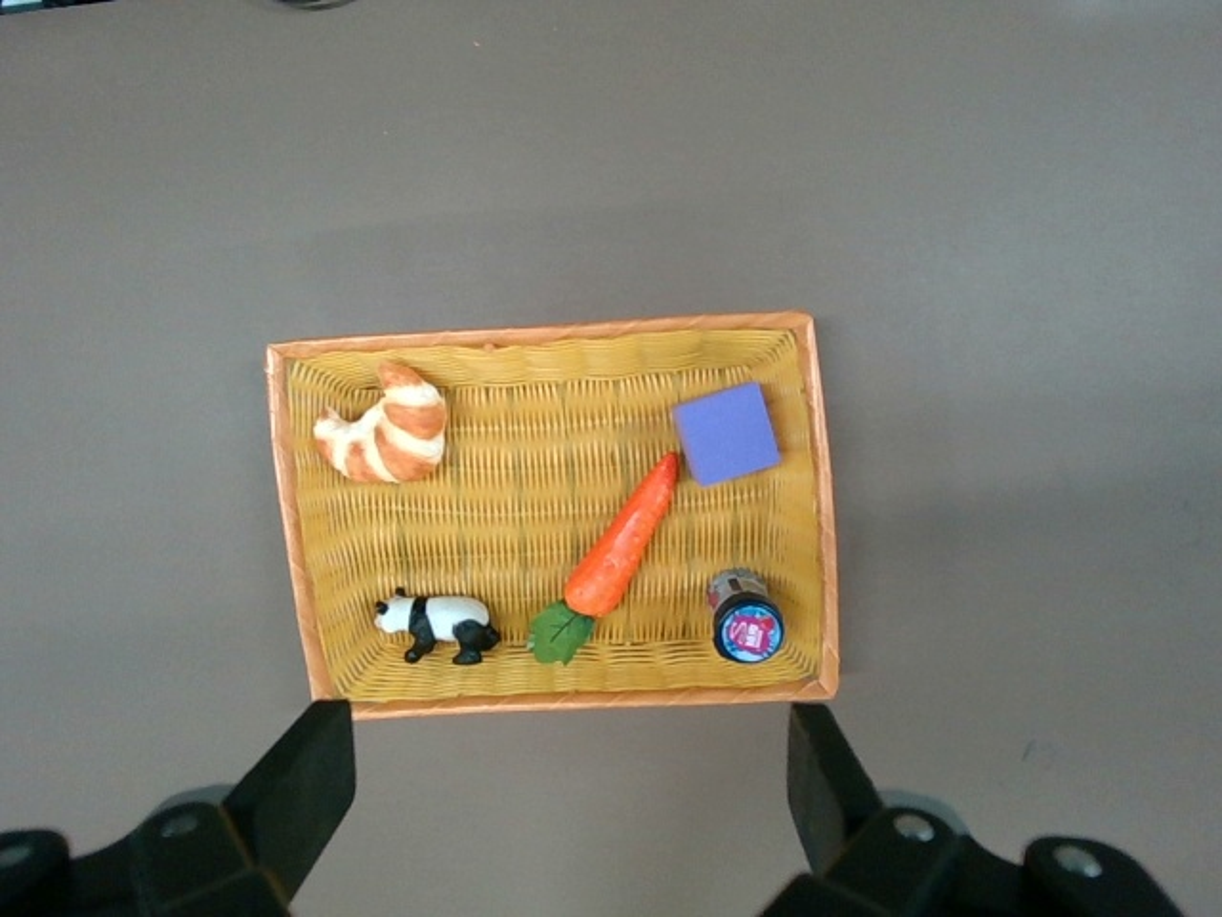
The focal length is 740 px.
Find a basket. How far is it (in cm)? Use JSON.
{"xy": [558, 405], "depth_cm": 59.1}
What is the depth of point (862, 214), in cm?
57.7
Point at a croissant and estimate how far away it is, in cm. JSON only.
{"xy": [396, 440], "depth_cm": 54.8}
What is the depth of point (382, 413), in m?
0.551
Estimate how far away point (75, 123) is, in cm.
58.3
